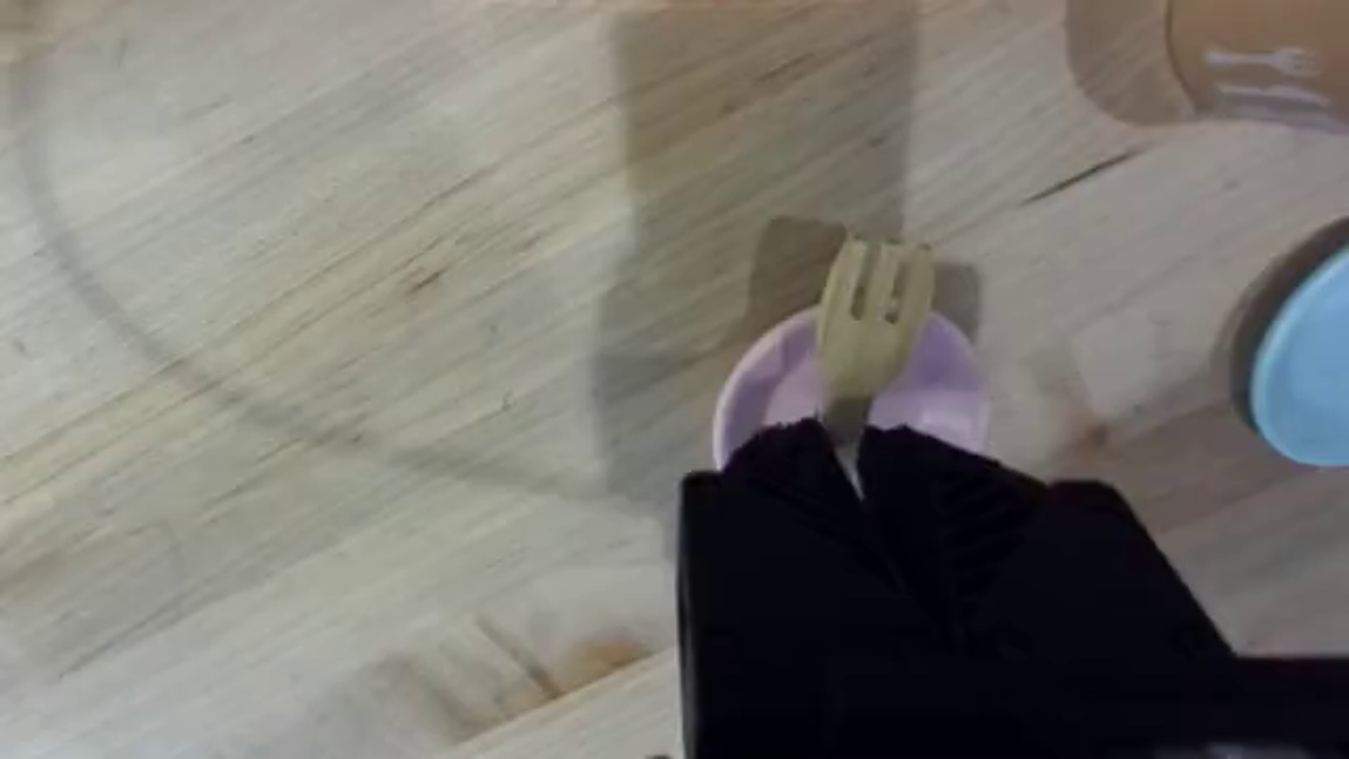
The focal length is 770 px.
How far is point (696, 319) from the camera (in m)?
0.210
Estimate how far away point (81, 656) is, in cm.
23.5
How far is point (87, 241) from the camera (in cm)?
18.4
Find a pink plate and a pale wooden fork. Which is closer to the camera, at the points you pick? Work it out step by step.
Pink plate: pixel (934, 401), depth ≈ 22.0 cm
Pale wooden fork: pixel (882, 275), depth ≈ 19.6 cm
Compare the depths: 19.6 < 22.0
Answer: pale wooden fork
